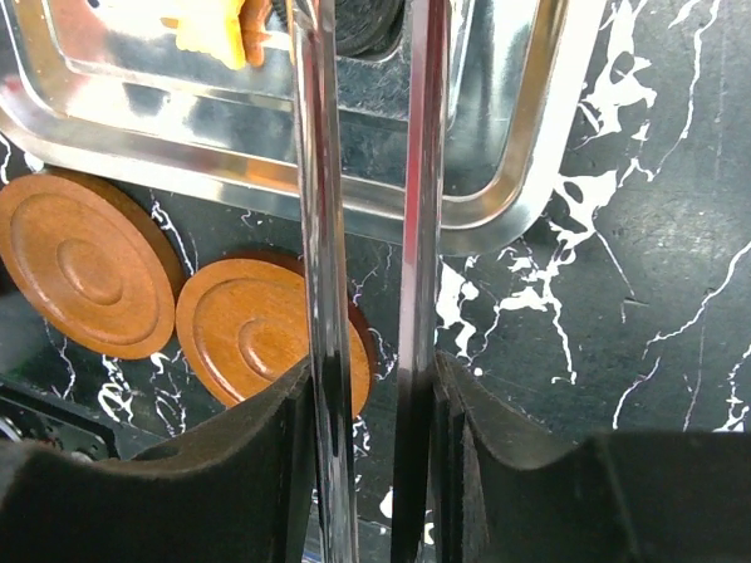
Laterally, the silver tray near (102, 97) lies away from the gripper tips by twelve centimetres left.
For the fingertips to be even with the yellow sweet, the arm must advance eleven centimetres.
Ignoring sideways offset, the silver tray is ahead of the fingertips along the gripper's axis by thirteen centimetres.
